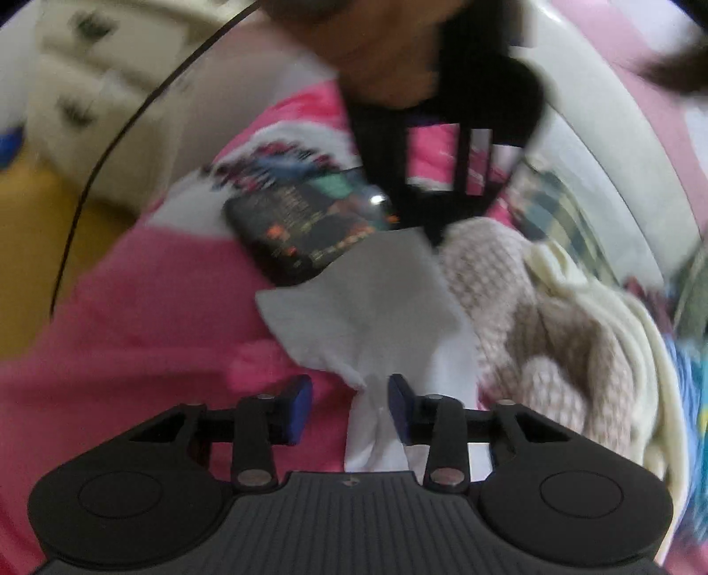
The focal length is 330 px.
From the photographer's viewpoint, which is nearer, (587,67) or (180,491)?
(180,491)

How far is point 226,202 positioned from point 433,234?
12.5 cm

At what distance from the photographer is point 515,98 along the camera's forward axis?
0.388ft

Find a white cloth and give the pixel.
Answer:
(376, 301)

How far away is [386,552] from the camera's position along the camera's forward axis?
3.9cm

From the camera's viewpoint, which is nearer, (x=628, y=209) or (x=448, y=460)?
(x=448, y=460)

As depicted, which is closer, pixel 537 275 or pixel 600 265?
pixel 537 275

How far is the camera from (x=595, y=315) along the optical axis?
0.210 meters

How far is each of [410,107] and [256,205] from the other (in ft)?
0.351

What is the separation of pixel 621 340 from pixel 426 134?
0.378 meters

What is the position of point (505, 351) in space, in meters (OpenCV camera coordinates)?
(0.124, 0.038, 0.246)

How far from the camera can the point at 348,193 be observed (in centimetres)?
24.6

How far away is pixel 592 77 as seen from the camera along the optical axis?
1.368 ft

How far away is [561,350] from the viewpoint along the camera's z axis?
23.8 centimetres

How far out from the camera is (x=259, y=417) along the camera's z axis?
8.0 centimetres

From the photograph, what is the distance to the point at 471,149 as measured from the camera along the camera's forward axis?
0.144m

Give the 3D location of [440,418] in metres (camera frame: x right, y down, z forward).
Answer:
(0.024, 0.030, 0.081)
